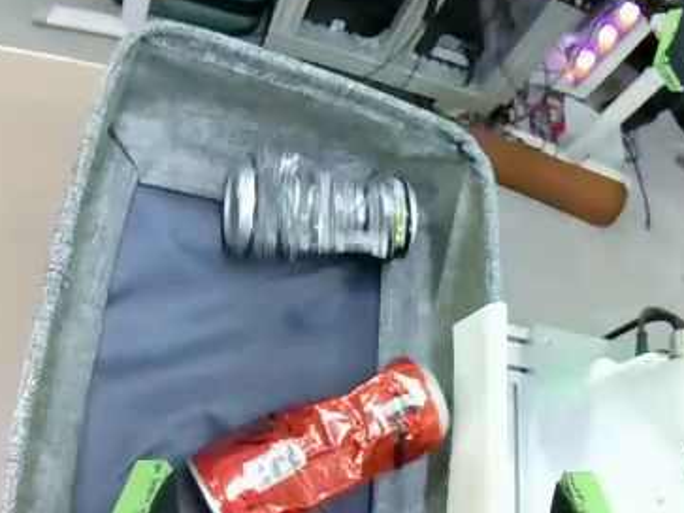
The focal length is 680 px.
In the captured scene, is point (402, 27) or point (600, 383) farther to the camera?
point (402, 27)

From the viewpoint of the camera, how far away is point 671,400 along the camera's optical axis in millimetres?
479

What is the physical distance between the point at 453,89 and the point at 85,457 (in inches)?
59.55

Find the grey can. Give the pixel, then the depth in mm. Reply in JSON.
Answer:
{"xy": [319, 212], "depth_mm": 421}

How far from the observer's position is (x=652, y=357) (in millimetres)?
563

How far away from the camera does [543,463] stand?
58.2 cm

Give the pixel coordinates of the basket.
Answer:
[72, 344]

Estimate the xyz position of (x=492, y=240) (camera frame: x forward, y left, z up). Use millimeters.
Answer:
(373, -83, 10)

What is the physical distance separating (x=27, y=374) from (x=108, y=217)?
150mm

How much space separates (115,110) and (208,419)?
0.595ft

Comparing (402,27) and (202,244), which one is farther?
(402,27)

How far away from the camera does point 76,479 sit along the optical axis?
12.30 inches

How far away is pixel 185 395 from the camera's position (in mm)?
357

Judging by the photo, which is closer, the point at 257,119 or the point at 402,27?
the point at 257,119

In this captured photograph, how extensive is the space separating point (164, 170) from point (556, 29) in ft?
4.375

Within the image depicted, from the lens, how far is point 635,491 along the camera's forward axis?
51.5 centimetres

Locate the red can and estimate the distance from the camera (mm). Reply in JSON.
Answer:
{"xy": [319, 451], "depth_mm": 319}

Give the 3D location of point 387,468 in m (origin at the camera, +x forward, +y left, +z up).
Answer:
(0.341, -0.024, -0.109)

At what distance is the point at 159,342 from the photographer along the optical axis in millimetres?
365

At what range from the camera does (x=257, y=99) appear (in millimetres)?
382
